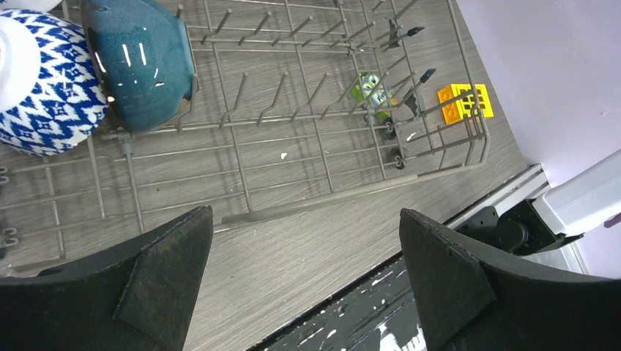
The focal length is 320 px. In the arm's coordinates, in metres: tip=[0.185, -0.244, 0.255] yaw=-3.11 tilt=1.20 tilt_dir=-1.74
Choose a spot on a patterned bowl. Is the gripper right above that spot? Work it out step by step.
Patterned bowl: pixel (53, 99)
Where the gripper would land: (210, 245)
Offset right in the picture ≈ -0.137 m
Offset up in the picture ≈ 0.091 m
Picture right, in the arm's axes = (cos(yaw), sin(yaw)) = (cos(-3.11), sin(-3.11)) = (-1.000, -0.032)
Picture up, in the arm's axes = (-sin(yaw), cos(yaw)) = (0.032, -1.000)
Move = offset right · picture right + offset up · picture up = -0.137 · (-1.000, -0.032) + 0.091 · (0.032, -1.000) = (0.140, -0.087) m
New position = tip + move = (0.185, -0.244) + (0.140, -0.087) = (0.325, -0.331) m
Distance to move = √(0.140² + (-0.087)²) = 0.165 m
Lined up (within 0.02 m)? 0.165 ≥ 0.02, so no
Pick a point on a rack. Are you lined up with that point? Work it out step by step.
Rack: pixel (108, 188)
Where the gripper would land: (210, 245)
Offset right in the picture ≈ -0.105 m
Offset up in the picture ≈ 0.053 m
Picture right, in the arm's axes = (cos(yaw), sin(yaw)) = (cos(-3.11), sin(-3.11)) = (-1.000, -0.032)
Picture up, in the arm's axes = (-sin(yaw), cos(yaw)) = (0.032, -1.000)
Move = offset right · picture right + offset up · picture up = -0.105 · (-1.000, -0.032) + 0.053 · (0.032, -1.000) = (0.107, -0.050) m
New position = tip + move = (0.185, -0.244) + (0.107, -0.050) = (0.292, -0.294) m
Distance to move = √(0.107² + (-0.050)²) = 0.118 m
Lined up (within 0.02 m)? 0.118 ≥ 0.02, so no
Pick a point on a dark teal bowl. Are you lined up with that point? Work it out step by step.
Dark teal bowl: pixel (136, 36)
Where the gripper would land: (210, 245)
Offset right in the picture ≈ -0.091 m
Offset up in the picture ≈ 0.141 m
Picture right, in the arm's axes = (cos(yaw), sin(yaw)) = (cos(-3.11), sin(-3.11)) = (-1.000, -0.032)
Picture up, in the arm's axes = (-sin(yaw), cos(yaw)) = (0.032, -1.000)
Move = offset right · picture right + offset up · picture up = -0.091 · (-1.000, -0.032) + 0.141 · (0.032, -1.000) = (0.096, -0.138) m
New position = tip + move = (0.185, -0.244) + (0.096, -0.138) = (0.281, -0.382) m
Distance to move = √(0.096² + (-0.138)²) = 0.168 m
Lined up (within 0.02 m)? 0.168 ≥ 0.02, so no
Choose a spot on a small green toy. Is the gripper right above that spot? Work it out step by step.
Small green toy: pixel (384, 93)
Where the gripper would land: (210, 245)
Offset right in the picture ≈ 0.239 m
Offset up in the picture ≈ 0.238 m
Picture right, in the arm's axes = (cos(yaw), sin(yaw)) = (cos(-3.11), sin(-3.11)) = (-1.000, -0.032)
Picture up, in the arm's axes = (-sin(yaw), cos(yaw)) = (0.032, -1.000)
Move = offset right · picture right + offset up · picture up = 0.239 · (-1.000, -0.032) + 0.238 · (0.032, -1.000) = (-0.231, -0.246) m
New position = tip + move = (0.185, -0.244) + (-0.231, -0.246) = (-0.046, -0.490) m
Distance to move = √((-0.231)² + (-0.246)²) = 0.337 m
Lined up (within 0.02 m)? 0.337 ≥ 0.02, so no
